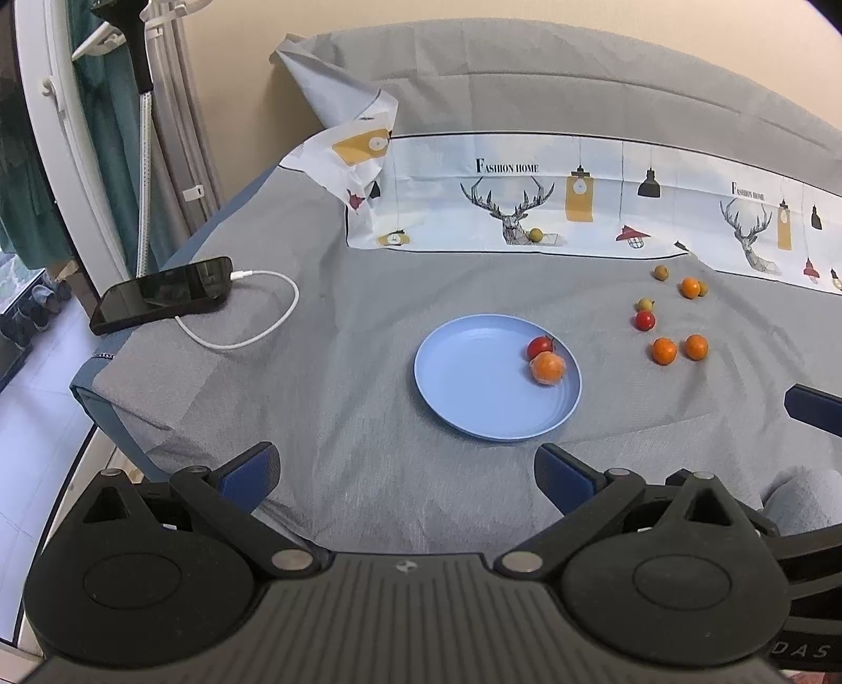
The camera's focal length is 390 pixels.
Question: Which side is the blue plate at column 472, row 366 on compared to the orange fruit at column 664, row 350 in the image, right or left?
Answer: Left

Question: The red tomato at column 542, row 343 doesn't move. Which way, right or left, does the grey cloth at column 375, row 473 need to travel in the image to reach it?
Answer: Right

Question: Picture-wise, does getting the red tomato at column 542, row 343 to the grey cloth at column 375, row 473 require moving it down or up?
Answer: Down

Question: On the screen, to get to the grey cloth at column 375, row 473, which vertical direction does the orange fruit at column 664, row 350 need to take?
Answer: Down

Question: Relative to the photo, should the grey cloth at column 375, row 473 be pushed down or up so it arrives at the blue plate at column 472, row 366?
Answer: Up

